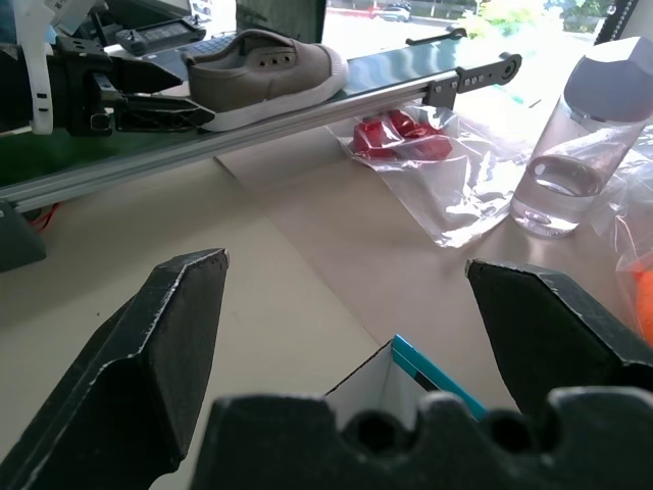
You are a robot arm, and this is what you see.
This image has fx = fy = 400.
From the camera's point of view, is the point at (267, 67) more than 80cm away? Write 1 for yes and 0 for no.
0
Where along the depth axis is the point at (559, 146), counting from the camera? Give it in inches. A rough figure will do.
It's 13in away.
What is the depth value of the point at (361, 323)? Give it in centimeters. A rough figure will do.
Somewhere near 30cm.
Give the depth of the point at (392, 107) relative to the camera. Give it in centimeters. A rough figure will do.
It's about 45cm away.
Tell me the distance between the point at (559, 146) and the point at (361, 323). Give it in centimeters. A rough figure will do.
Just about 21cm.
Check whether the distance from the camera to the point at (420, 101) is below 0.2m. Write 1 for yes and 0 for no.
0
